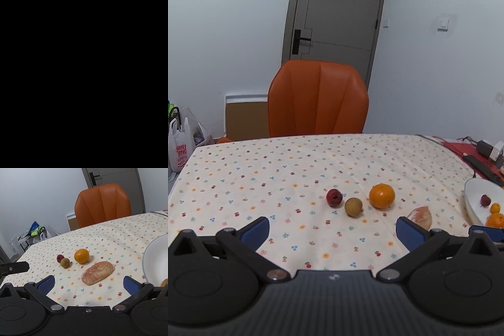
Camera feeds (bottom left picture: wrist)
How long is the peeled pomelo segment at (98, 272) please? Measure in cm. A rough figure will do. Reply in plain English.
The length of the peeled pomelo segment at (98, 272) is about 7 cm.
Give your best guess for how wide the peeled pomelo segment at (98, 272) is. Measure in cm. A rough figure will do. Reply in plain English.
From the image, the width of the peeled pomelo segment at (98, 272) is estimated at 4 cm.
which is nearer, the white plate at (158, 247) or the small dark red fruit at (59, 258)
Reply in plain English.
Between the small dark red fruit at (59, 258) and the white plate at (158, 247), the nearer to the camera turns out to be the white plate.
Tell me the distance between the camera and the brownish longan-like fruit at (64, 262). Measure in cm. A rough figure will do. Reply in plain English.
Judging by eye, the brownish longan-like fruit at (64, 262) is 29 cm from the camera.
